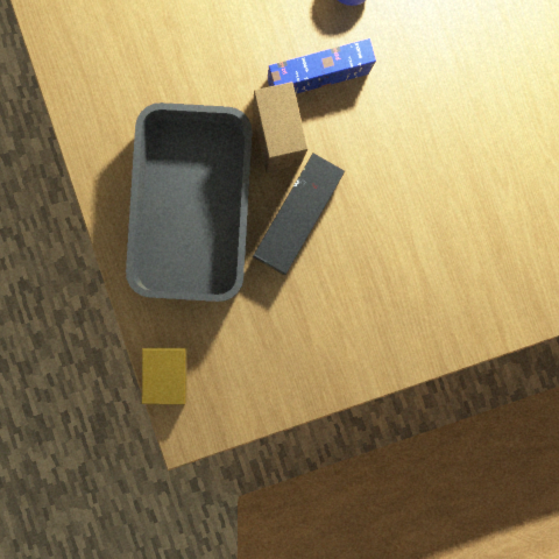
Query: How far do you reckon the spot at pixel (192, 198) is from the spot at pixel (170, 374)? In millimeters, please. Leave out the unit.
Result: 205
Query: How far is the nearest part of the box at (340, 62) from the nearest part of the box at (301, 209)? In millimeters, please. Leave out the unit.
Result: 77
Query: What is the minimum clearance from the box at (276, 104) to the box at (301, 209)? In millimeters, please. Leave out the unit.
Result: 5
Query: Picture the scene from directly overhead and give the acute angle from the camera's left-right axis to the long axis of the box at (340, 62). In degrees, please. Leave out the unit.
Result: 15
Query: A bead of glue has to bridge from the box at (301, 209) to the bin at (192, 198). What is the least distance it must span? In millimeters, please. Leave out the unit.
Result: 9
